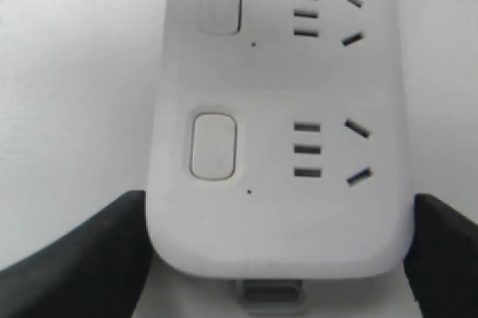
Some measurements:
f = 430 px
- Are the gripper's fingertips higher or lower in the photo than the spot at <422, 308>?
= higher
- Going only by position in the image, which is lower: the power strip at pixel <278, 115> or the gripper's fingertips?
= the gripper's fingertips
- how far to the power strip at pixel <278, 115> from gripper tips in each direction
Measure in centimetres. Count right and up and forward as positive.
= (-0.1, +3.8, -0.1)
